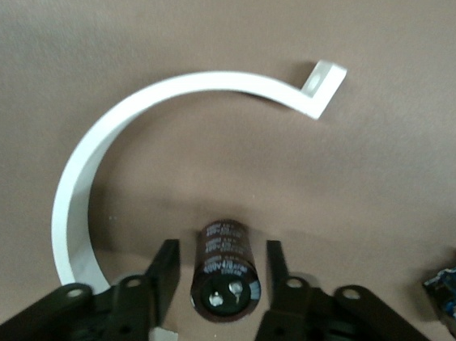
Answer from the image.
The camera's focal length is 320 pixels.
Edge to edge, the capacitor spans three centimetres.
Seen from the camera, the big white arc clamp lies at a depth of thirteen centimetres.
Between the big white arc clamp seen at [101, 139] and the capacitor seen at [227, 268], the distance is eight centimetres.
